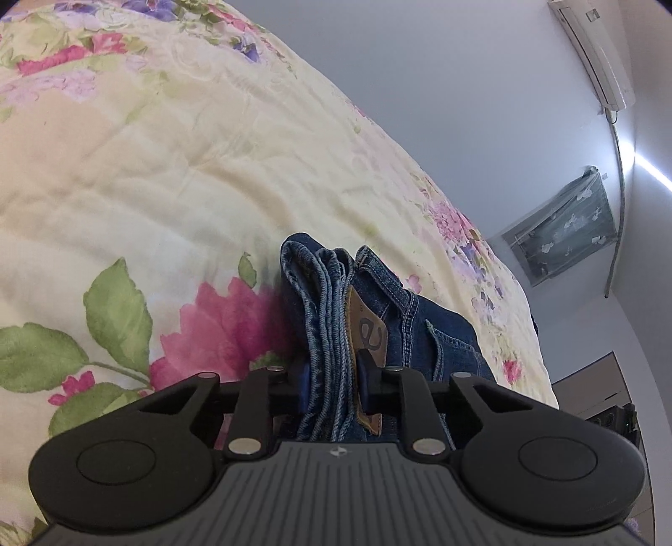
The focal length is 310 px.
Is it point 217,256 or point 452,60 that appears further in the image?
point 452,60

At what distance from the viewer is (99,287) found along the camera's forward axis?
11.6 centimetres

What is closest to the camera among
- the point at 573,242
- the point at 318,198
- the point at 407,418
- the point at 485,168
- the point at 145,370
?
the point at 407,418

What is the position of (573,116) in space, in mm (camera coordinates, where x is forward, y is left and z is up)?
(1376, -1551, 1079)

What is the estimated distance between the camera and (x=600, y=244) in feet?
6.661

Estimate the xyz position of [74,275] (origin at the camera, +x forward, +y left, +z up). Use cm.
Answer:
(10.7, 12.1, 0.3)

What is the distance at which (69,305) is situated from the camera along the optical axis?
0.329ft

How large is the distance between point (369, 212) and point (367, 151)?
207 mm

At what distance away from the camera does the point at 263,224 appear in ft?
0.740

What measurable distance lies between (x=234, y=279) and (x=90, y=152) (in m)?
0.124

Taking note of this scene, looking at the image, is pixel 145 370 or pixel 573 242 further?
pixel 573 242

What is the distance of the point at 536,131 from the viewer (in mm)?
1510

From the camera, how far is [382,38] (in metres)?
1.282

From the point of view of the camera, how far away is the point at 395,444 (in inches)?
2.40

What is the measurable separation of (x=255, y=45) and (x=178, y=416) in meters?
0.560

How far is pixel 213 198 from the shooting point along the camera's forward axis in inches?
7.73

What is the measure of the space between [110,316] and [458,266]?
21.66 inches
